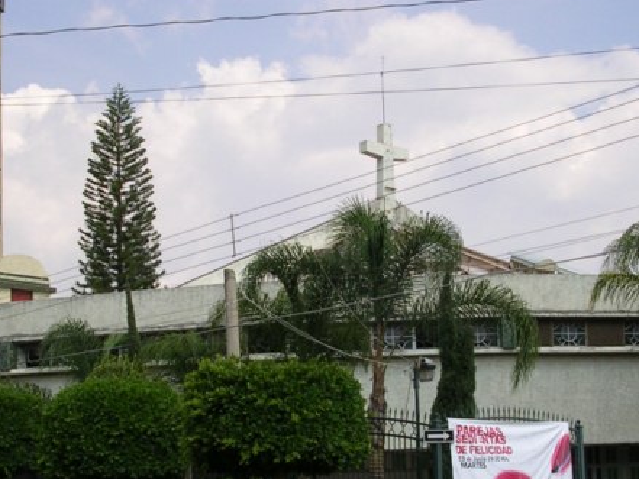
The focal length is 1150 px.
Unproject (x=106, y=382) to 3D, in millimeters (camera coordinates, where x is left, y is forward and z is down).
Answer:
(3921, 21070, 2644)

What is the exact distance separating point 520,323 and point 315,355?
172 inches

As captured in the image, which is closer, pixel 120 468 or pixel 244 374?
pixel 244 374

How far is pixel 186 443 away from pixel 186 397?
0.71 meters

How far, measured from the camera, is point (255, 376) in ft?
54.5

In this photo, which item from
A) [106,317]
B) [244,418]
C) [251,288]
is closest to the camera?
[244,418]

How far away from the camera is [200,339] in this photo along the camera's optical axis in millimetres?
28229

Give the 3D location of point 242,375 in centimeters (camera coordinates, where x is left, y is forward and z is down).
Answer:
(112, 1672, 200)

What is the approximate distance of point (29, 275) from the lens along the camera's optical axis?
46173mm

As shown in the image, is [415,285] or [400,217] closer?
[415,285]

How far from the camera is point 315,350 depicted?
78.1ft

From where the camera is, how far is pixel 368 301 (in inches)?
891

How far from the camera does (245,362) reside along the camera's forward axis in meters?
17.1

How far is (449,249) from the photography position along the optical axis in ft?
74.1

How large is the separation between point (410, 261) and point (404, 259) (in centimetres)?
12

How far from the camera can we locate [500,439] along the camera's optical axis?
696 inches

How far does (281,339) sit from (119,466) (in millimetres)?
5567

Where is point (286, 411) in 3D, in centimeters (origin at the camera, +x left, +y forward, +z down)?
(48, 1636, 248)

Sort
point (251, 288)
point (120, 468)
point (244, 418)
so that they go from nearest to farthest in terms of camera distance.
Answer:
1. point (244, 418)
2. point (120, 468)
3. point (251, 288)

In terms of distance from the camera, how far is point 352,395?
17.0 m

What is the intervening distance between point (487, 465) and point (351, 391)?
8.18ft

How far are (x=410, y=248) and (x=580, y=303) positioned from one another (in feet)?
24.4

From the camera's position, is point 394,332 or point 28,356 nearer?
point 394,332
